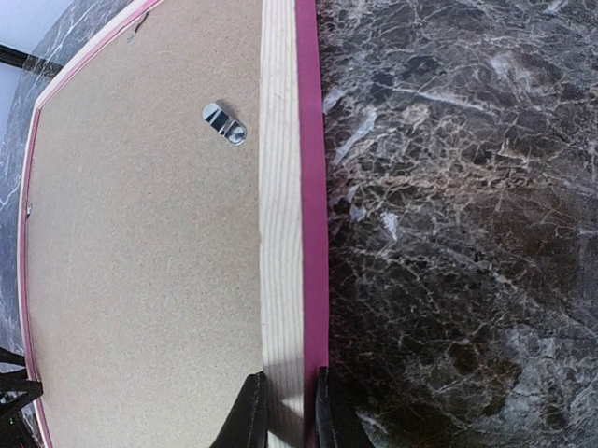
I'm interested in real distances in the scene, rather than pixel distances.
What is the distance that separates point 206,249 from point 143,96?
0.094 m

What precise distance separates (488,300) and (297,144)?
0.073m

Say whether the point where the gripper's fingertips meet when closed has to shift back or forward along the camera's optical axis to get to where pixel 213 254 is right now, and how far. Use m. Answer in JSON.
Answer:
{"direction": "forward", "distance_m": 0.021}

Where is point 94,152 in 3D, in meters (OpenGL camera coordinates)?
(-0.116, 0.043, -0.163)

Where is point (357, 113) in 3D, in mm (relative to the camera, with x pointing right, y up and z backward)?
(23, 38, -104)

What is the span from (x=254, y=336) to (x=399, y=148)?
0.257 feet

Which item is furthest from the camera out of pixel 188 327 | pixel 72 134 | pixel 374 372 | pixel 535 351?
pixel 72 134

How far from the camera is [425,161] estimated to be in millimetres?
92

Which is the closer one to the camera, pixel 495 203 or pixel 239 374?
pixel 495 203

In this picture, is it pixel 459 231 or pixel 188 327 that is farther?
pixel 188 327

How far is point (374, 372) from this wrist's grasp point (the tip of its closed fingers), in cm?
2.7

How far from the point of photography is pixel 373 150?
0.329 ft

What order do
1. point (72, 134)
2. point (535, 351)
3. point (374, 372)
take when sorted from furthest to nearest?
point (72, 134) > point (374, 372) > point (535, 351)

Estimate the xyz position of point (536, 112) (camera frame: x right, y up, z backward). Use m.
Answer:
(0.075, 0.034, -0.074)

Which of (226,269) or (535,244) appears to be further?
(226,269)

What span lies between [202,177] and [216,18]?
0.081m

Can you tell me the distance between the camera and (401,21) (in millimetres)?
97

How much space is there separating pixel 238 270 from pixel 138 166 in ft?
0.256

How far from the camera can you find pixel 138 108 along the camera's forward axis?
147 millimetres

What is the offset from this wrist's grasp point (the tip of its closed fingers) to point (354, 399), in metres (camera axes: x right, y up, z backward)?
(0.021, -0.008, -0.003)

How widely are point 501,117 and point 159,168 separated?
13.5 cm

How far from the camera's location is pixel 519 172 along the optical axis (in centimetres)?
7.7

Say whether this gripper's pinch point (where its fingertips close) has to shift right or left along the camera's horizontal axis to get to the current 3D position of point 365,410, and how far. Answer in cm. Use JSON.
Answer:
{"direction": "right", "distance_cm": 2.5}

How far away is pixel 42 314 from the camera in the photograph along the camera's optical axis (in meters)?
0.199

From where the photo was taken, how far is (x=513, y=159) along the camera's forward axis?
0.078m

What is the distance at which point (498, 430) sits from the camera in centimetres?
7.1

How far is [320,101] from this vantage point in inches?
4.18
